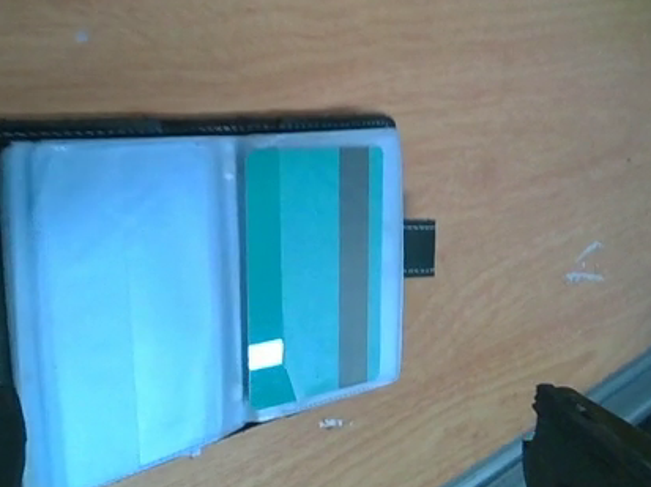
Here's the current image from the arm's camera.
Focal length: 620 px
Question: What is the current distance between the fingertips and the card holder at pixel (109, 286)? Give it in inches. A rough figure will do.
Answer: 3 inches

